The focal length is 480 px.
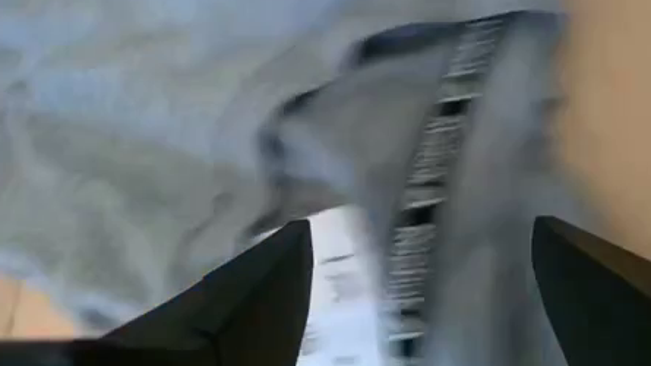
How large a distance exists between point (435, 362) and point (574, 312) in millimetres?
56

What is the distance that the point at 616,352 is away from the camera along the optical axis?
7.1cm

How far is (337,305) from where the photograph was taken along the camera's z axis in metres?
0.143

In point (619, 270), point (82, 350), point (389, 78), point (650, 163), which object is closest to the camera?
point (82, 350)

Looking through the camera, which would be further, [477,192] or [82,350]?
[477,192]

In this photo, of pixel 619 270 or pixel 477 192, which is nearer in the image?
pixel 619 270

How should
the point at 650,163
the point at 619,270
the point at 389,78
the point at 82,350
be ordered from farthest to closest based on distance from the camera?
the point at 389,78 > the point at 650,163 > the point at 619,270 > the point at 82,350

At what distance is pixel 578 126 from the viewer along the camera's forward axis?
0.125 meters

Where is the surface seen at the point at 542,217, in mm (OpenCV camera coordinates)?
(48, 8, 101)

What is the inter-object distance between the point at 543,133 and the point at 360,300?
0.235ft

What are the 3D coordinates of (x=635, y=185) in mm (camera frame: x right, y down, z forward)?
(82, 1, 116)

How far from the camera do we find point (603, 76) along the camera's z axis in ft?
0.402

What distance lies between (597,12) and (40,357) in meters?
0.144

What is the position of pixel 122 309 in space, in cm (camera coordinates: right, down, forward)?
(-7.6, 4.8, 18.9)

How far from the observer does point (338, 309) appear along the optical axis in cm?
14.3

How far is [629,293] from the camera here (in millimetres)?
67

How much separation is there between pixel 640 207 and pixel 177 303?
113mm

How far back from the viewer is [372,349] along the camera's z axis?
0.454ft

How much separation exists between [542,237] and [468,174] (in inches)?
1.54

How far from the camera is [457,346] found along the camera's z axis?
0.128 meters

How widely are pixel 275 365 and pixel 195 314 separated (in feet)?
0.072

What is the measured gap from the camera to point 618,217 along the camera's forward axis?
0.118 metres
